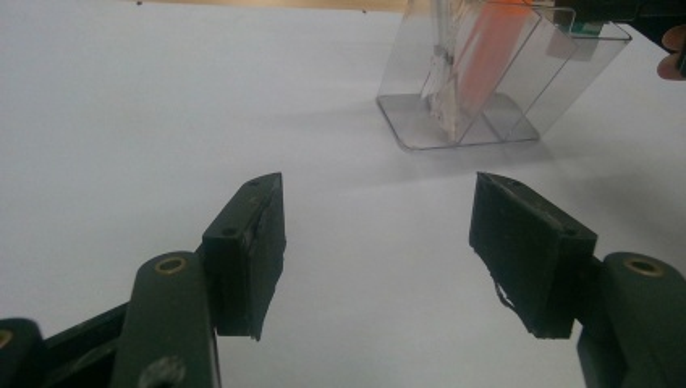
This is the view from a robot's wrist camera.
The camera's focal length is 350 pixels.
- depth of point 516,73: 8.0 inches
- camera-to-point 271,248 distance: 3.4 inches
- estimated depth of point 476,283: 7.3 inches
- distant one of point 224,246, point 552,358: point 552,358
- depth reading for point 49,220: 6.3 inches
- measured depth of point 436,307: 6.8 inches
